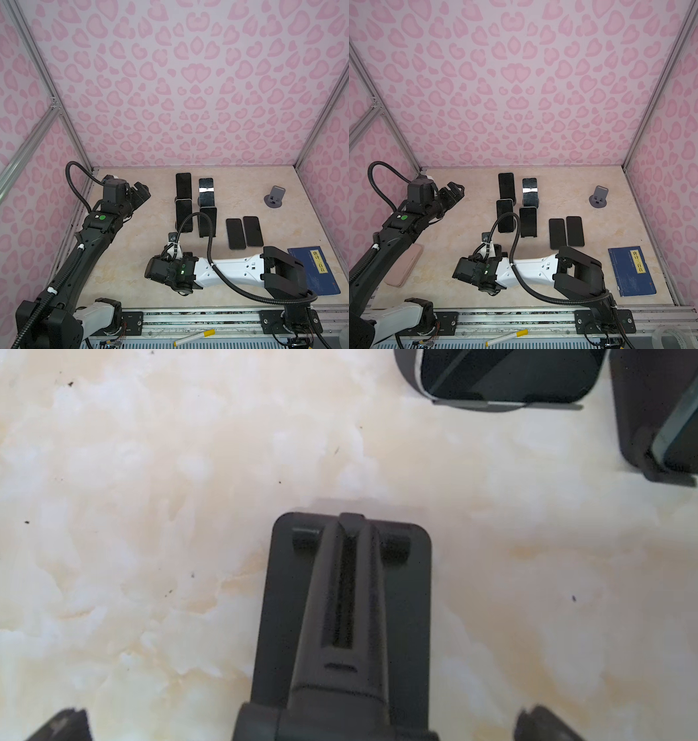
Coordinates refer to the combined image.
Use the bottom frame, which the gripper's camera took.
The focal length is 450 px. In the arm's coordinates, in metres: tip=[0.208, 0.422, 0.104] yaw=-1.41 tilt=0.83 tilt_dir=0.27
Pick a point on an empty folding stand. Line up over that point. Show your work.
Empty folding stand: at (338, 686)
Going straight down, the gripper lands at: (299, 727)
Offset right in the image: about 0.008 m
Offset up in the image: about 0.008 m
Image right, in the arm's axes = (cos(yaw), sin(yaw)) = (cos(-1.41), sin(-1.41)) = (0.160, -0.987)
Image up, in the arm's axes = (-sin(yaw), cos(yaw)) = (0.987, 0.160)
Move = offset right * image right + offset up * image up = 0.008 * (0.160, -0.987) + 0.008 * (0.987, 0.160) = (0.009, -0.007) m
Goal = tip + move = (0.208, 0.422) + (0.009, -0.007) = (0.217, 0.415) m
Distance to move = sqrt(0.009^2 + (-0.007)^2) = 0.011 m
Lined up before the move (within 0.02 m)? 0.011 < 0.02, so yes
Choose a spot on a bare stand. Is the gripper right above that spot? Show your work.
Bare stand: at (344, 633)
Going straight down, the gripper lands at: (299, 727)
Offset right in the image: about 0.011 m
Offset up in the image: about 0.022 m
Image right, in the arm's axes = (cos(yaw), sin(yaw)) = (cos(-1.41), sin(-1.41)) = (0.160, -0.987)
Image up, in the arm's axes = (-sin(yaw), cos(yaw)) = (0.987, 0.160)
Move = offset right * image right + offset up * image up = 0.011 * (0.160, -0.987) + 0.022 * (0.987, 0.160) = (0.023, -0.007) m
Goal = tip + move = (0.208, 0.422) + (0.023, -0.007) = (0.231, 0.415) m
Distance to move = sqrt(0.023^2 + (-0.007)^2) = 0.024 m
Lined up (within 0.02 m)? 0.024 >= 0.02, so no
